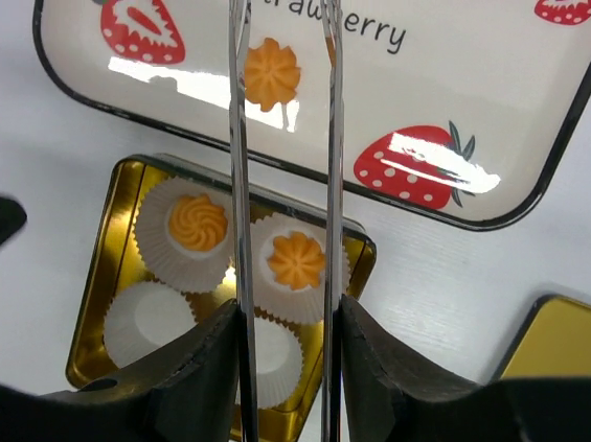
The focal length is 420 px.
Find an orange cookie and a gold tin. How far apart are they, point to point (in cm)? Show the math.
Orange cookie: at (272, 70), depth ~ 27.6 cm
Gold tin: at (116, 269), depth ~ 28.0 cm
Gap in the image plane ~ 17.1 cm
Depth gap = 28.0 - 27.6 = 0.4 cm
Total distance = sqrt(gap in the image plane**2 + depth gap**2) = sqrt(17.1**2 + 0.4**2) = 17.1 cm
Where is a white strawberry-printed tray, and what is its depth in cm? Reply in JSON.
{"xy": [467, 93], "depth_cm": 27.7}
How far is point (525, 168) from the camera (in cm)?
28.5
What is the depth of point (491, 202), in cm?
29.2
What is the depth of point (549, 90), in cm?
27.3
